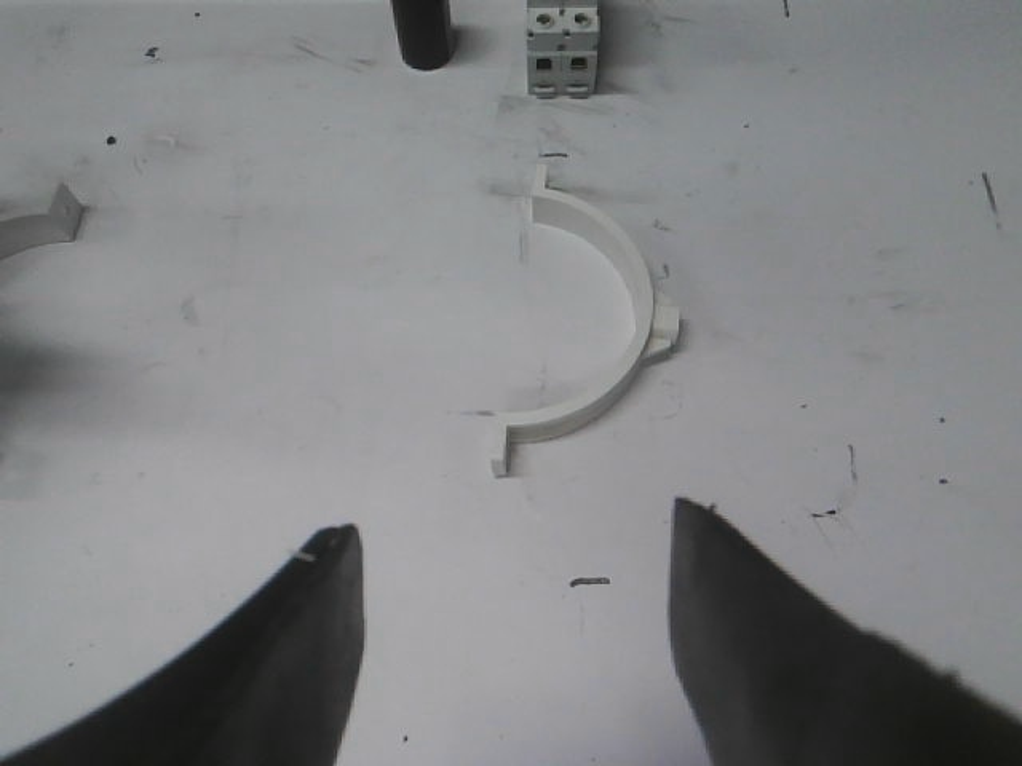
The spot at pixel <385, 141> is 0.0 centimetres above the table.
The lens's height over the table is 31.6 centimetres.
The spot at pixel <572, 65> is 2.1 centimetres above the table.
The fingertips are 19.7 centimetres off the table.
